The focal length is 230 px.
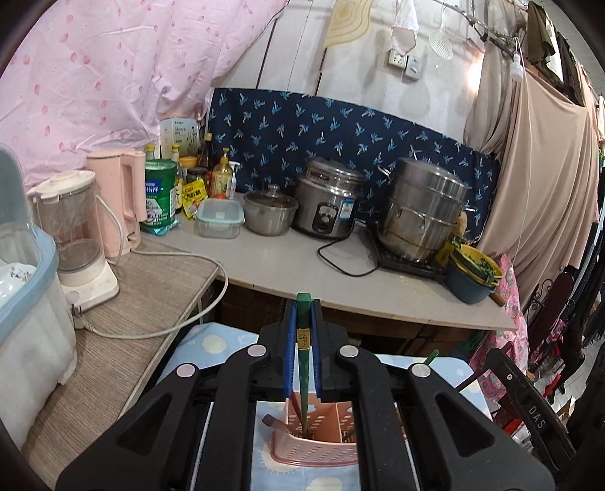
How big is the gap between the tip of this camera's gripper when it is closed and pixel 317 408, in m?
0.192

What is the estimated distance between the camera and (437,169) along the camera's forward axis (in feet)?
1.987

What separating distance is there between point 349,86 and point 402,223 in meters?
0.712

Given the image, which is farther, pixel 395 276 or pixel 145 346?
pixel 395 276

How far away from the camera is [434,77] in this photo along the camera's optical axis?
0.812m

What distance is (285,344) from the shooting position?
86 mm

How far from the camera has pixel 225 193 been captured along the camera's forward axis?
0.863 meters

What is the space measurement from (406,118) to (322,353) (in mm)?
1187

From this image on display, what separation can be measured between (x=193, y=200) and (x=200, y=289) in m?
0.467

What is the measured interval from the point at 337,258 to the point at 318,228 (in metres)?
0.126

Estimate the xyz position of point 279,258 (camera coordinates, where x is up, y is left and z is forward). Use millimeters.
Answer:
(-39, 69, 662)

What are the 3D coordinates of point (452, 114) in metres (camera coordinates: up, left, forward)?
(0.683, -0.780, 0.885)

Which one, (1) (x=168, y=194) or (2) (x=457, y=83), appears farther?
(2) (x=457, y=83)

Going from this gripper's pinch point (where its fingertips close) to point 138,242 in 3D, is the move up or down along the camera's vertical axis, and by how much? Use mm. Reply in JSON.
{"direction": "up", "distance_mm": 41}

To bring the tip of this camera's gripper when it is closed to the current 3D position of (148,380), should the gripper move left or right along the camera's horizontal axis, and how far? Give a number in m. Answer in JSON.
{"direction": "left", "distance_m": 0.233}

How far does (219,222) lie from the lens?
0.636 metres

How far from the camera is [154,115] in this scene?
24.19 inches

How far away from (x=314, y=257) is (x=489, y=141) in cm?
106.5

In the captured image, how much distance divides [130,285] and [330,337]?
1.510 ft

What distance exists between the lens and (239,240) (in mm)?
697

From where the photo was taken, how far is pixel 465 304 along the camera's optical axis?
647 mm

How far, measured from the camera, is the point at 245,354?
7.6 centimetres

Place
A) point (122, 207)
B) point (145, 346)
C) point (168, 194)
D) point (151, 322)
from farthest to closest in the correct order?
1. point (168, 194)
2. point (122, 207)
3. point (151, 322)
4. point (145, 346)

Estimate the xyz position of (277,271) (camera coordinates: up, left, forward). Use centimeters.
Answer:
(-6.9, 6.8, 60.5)

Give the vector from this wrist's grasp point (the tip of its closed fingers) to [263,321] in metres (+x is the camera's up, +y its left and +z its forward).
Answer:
(-0.216, 0.129, 0.597)

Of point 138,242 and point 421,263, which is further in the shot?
point 421,263

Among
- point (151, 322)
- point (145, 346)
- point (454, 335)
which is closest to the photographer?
point (145, 346)
